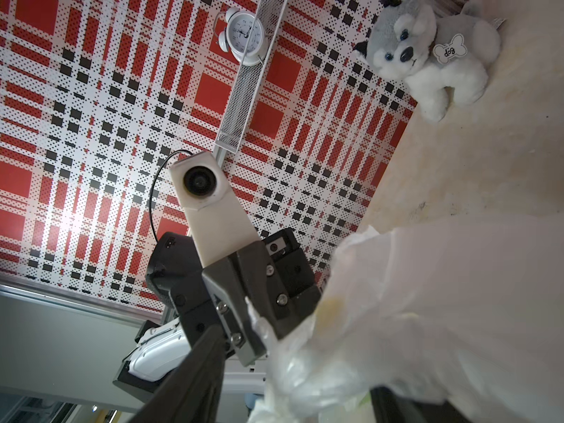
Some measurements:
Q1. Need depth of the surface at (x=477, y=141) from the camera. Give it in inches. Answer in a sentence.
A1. Seen from the camera, the surface at (x=477, y=141) lies at a depth of 15.1 inches.

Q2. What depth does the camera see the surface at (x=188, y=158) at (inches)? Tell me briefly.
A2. The surface at (x=188, y=158) sits 6.5 inches from the camera.

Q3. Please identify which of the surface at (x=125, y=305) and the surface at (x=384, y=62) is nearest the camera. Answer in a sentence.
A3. In this photo, of the surface at (x=125, y=305) and the surface at (x=384, y=62), the one closer to the camera is the surface at (x=384, y=62).

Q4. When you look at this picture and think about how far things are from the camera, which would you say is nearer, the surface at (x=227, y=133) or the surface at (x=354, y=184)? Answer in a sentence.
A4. Comparing how far the surface at (x=227, y=133) and the surface at (x=354, y=184) are from the camera, the nearer is the surface at (x=227, y=133).

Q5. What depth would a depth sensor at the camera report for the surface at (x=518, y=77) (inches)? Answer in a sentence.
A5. Judging by eye, the surface at (x=518, y=77) is 13.9 inches from the camera.

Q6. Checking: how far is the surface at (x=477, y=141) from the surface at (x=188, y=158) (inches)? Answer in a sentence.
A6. The actual distance between the surface at (x=477, y=141) and the surface at (x=188, y=158) is close to 18.0 inches.

